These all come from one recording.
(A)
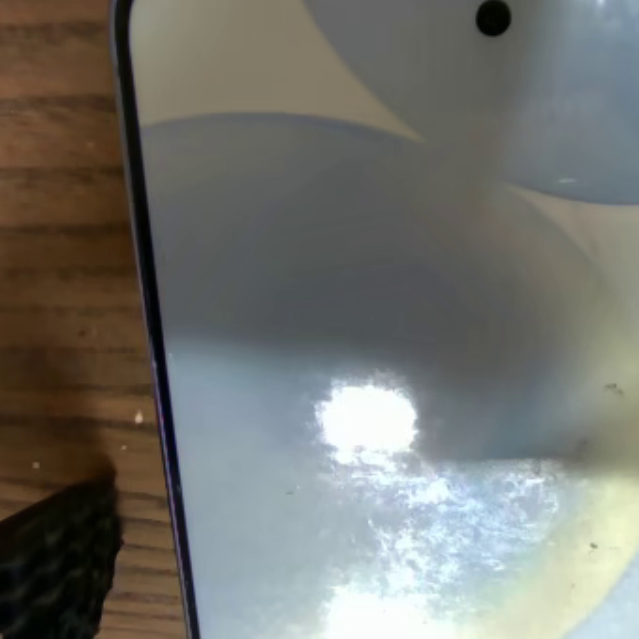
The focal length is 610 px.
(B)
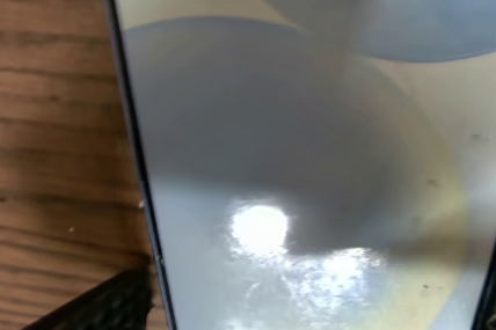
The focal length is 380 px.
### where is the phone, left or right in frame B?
right

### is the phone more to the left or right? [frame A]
right

